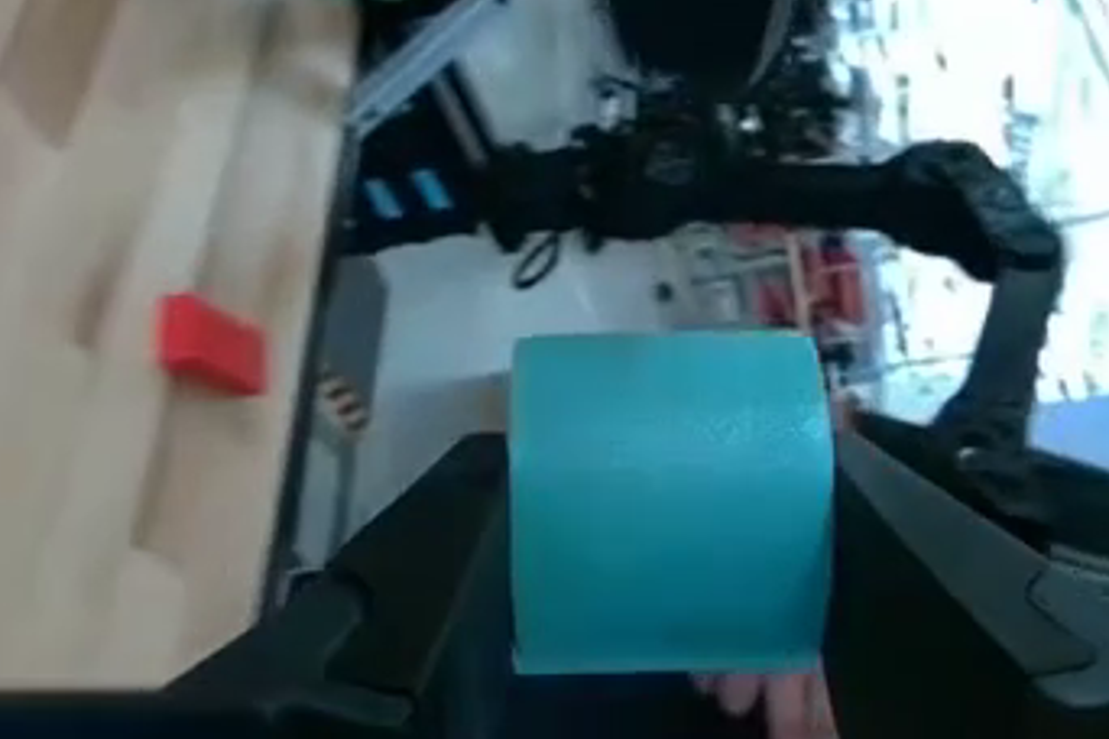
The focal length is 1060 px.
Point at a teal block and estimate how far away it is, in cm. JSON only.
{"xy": [669, 426], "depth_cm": 9.7}
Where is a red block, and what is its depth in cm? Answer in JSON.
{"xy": [209, 345], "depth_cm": 44.2}
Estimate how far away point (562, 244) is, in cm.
93.8
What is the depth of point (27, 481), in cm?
35.1
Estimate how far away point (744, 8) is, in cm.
10.5
